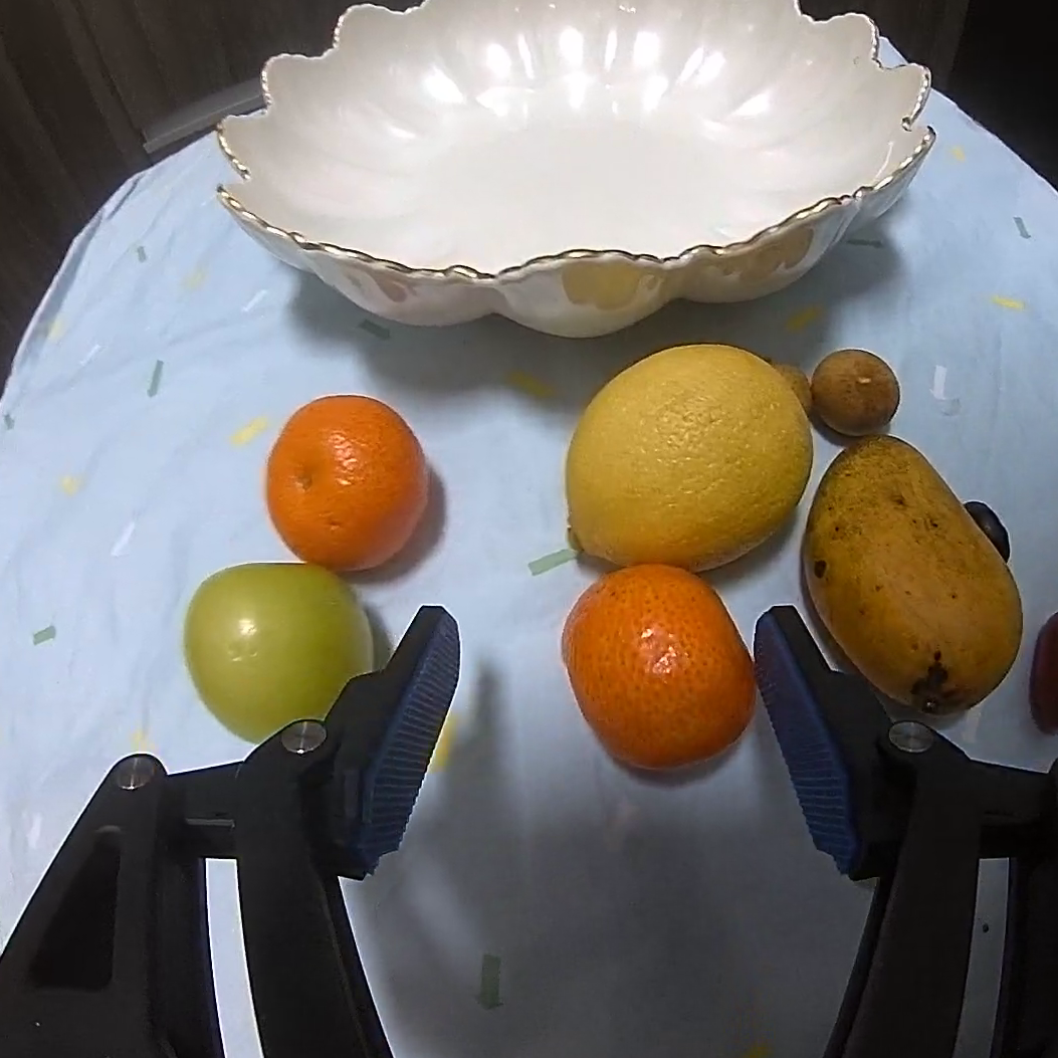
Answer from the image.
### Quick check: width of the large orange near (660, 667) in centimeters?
3.4 centimetres.

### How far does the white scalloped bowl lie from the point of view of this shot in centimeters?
25.9 centimetres.

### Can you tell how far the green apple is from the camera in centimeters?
11.3 centimetres.

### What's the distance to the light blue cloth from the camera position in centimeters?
11.1 centimetres.

